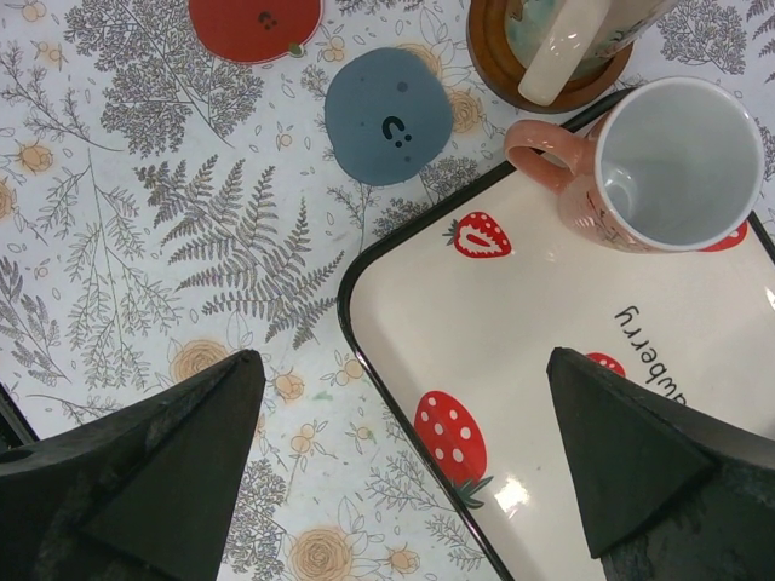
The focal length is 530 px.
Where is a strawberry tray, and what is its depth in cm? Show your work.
Location: (483, 289)
Edge pixels: (425, 461), (774, 249)
Size in pixels = √((774 − 425)² + (461 − 249)²) = 408 px
Real size ≈ 26.7 cm
Depth = focal length × real size / size in pixels = 530 × 26.7 / 408 = 34.7 cm
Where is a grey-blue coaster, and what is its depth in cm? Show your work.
Location: (386, 105)
Edge pixels: (357, 58), (415, 174)
Size in pixels = √((415 − 357)² + (174 − 58)²) = 130 px
Real size ≈ 8.5 cm
Depth = focal length × real size / size in pixels = 530 × 8.5 / 130 = 34.7 cm
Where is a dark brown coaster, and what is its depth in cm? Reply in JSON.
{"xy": [498, 65], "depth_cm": 33.7}
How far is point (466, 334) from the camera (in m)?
0.345
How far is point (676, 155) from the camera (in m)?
0.294
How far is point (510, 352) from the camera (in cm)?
34.7
